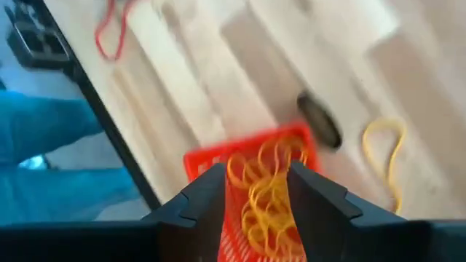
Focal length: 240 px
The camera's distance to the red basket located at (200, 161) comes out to 8.9 in.
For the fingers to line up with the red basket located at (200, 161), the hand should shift 1.8 in to the left.
